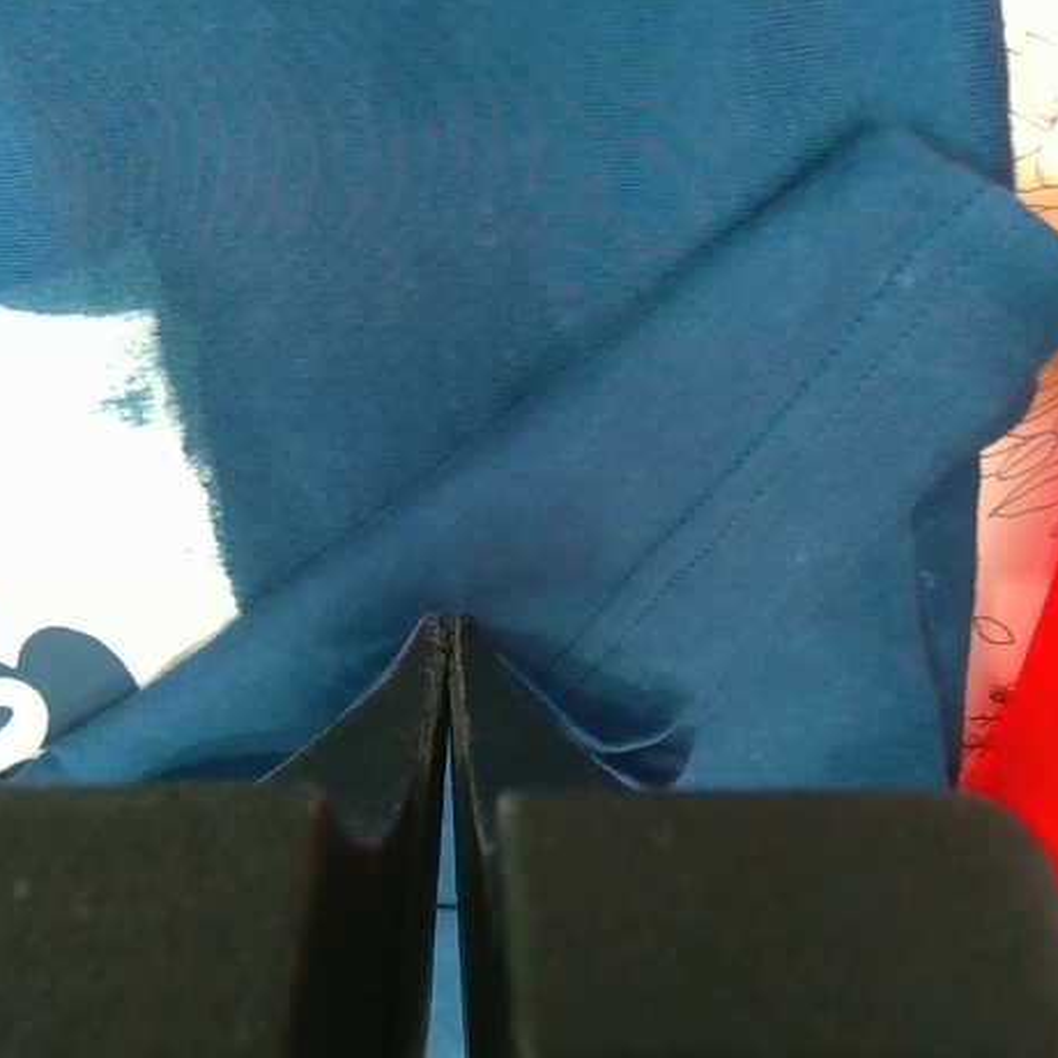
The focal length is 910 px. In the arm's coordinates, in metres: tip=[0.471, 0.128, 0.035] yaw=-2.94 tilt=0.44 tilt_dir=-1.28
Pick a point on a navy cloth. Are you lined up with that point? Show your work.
Navy cloth: at (606, 297)
Going straight down, the gripper lands at: (450, 600)
Gap right in the picture ≈ 0.024 m
Gap up in the picture ≈ 0.051 m
Picture right, in the arm's axes = (cos(yaw), sin(yaw)) = (cos(-2.94), sin(-2.94)) = (-0.980, -0.200)
Picture up, in the arm's axes = (-sin(yaw), cos(yaw)) = (0.200, -0.980)
Move = gap right × picture right + gap up × picture up = 0.024 × (-0.980, -0.200) + 0.051 × (0.200, -0.980) = (-0.013, -0.055) m
Target = tip + move = (0.471, 0.128) + (-0.013, -0.055) = (0.458, 0.073) m
Distance to move = √((-0.013)² + (-0.055)²) = 0.057 m
Lined up (within 0.02 m)? 0.057 ≥ 0.02, so no
